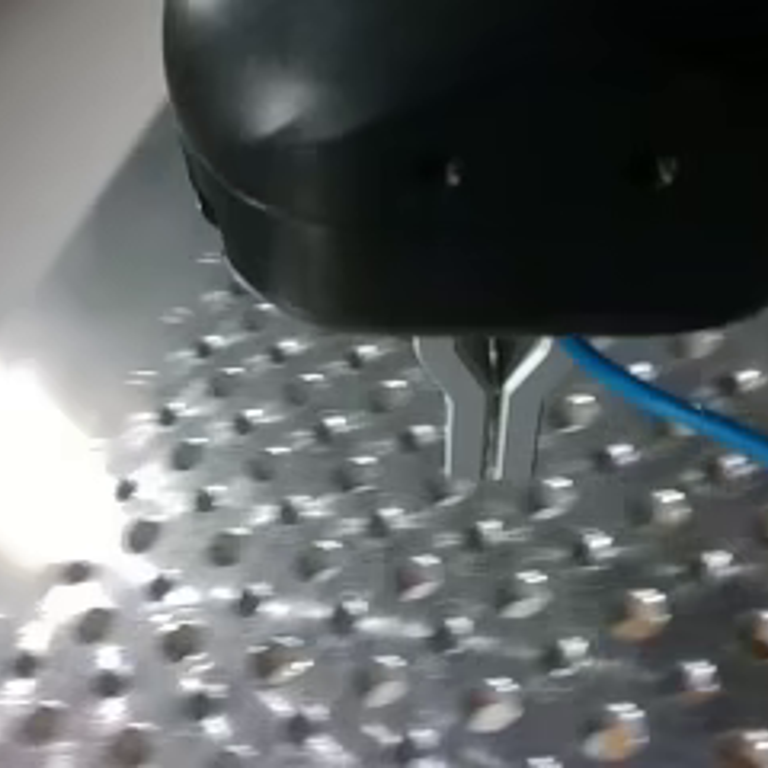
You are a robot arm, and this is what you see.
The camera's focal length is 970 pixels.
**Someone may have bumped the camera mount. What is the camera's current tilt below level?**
about 47°

